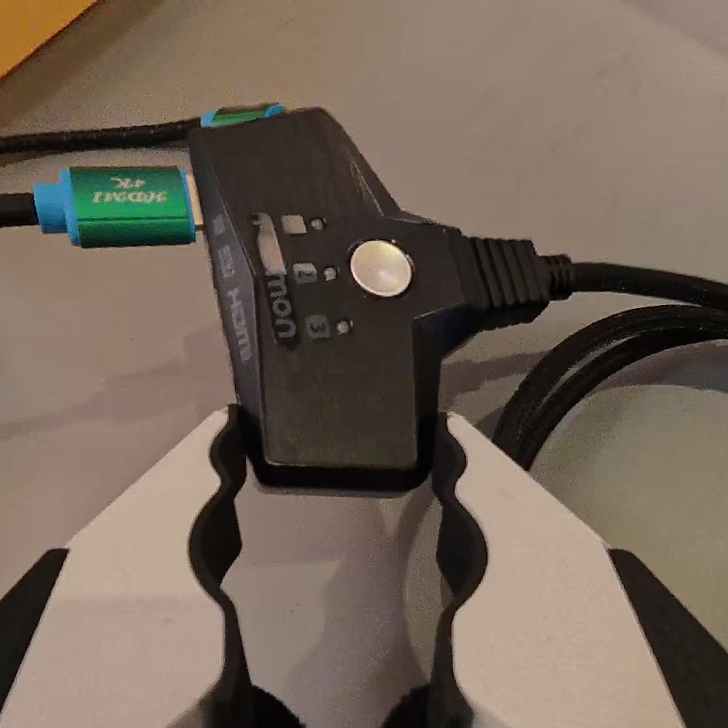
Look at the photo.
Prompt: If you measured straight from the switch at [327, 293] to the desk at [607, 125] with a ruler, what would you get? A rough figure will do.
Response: 17 centimeters

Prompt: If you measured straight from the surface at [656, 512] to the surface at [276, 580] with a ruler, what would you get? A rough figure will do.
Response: 13 centimeters

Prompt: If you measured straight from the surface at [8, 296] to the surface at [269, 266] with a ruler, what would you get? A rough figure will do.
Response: 17 centimeters

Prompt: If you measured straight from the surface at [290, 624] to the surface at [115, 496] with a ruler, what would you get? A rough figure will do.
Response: 8 centimeters

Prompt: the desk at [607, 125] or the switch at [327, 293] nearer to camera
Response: the switch

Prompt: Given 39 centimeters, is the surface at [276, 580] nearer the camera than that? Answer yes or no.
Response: yes

